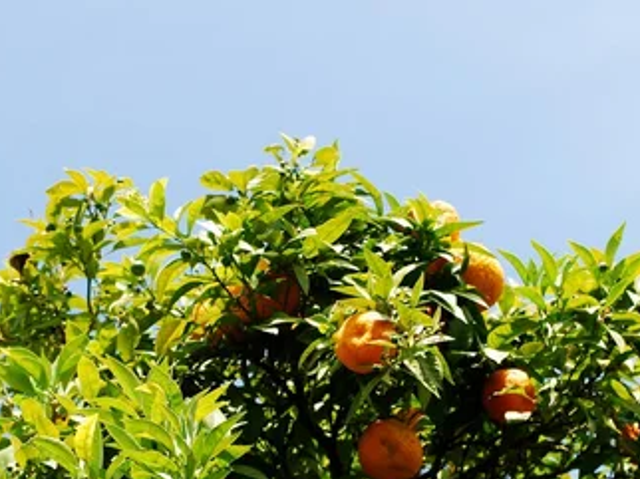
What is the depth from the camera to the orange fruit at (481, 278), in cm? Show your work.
Opposite edges: (467, 255), (503, 293)
Real size across the view ≈ 13.9 cm
Apparent size = √((503 - 467)² + (293 - 255)²) = 52 px
Focal length ≈ 1260 px
Distance = focal length × real size / apparent size = 1260 × 13.9 / 52 = 336.8 cm
